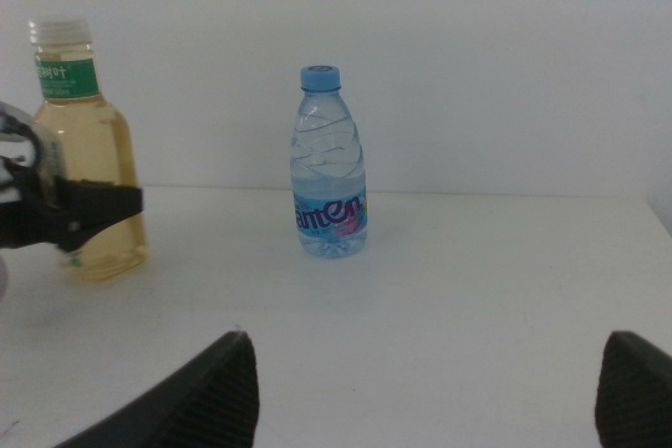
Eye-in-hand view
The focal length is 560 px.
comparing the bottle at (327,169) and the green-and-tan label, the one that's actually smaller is the green-and-tan label.
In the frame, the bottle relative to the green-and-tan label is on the right.
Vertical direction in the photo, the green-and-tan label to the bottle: down.
